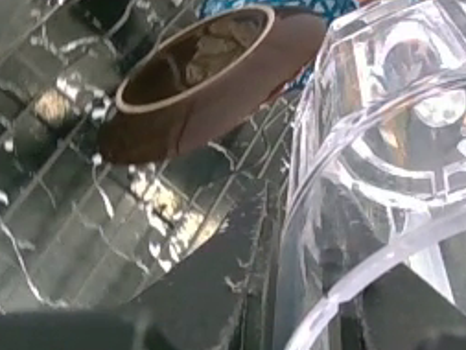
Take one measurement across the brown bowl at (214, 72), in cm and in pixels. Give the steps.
Physical size: about 14.7 cm
Edges: (99, 147), (312, 14)
Size in the image = sqrt((312 - 99)^2 + (147 - 14)^2) = 251 px
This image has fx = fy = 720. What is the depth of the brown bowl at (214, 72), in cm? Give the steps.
Depth = focal length * physical size / size in the image = 720 * 14.7 / 251 = 42.2 cm
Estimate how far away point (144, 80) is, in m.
0.443
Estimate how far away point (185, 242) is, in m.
0.502
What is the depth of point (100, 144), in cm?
42.0
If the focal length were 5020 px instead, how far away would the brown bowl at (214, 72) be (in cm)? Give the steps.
Depth = focal length * physical size / size in the image = 5020 * 14.7 / 251 = 294.0 cm
